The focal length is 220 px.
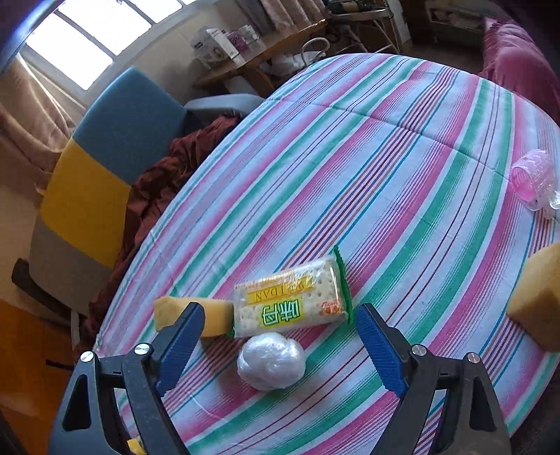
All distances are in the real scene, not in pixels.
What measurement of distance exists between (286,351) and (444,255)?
0.138 m

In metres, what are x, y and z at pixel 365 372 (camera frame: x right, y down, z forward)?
(0.063, 0.093, 0.126)

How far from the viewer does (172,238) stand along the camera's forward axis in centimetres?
30.7

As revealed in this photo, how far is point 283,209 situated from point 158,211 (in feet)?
1.217

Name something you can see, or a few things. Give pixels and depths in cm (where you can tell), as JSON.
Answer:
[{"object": "pink plastic cup", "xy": [531, 179]}, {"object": "cracker packet", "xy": [290, 303], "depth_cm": 15.6}, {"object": "yellow sponge", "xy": [218, 318], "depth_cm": 17.9}, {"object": "white wrapped ball", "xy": [271, 361], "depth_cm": 12.6}]

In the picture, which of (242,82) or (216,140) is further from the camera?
(242,82)

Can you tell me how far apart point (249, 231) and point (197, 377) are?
17.4 centimetres

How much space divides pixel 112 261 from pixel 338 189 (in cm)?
97.6

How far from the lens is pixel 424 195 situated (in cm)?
15.6

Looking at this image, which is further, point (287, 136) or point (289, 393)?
point (287, 136)

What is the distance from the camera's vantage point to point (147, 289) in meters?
0.293

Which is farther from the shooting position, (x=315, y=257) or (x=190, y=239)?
(x=190, y=239)

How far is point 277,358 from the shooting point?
0.411 ft

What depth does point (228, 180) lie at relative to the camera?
0.293 m

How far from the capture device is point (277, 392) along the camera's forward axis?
149mm

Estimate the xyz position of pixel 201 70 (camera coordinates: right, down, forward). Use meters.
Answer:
(-0.418, -0.935, 0.823)

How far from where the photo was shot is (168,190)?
1.568 ft

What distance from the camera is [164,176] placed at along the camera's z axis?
0.476 metres
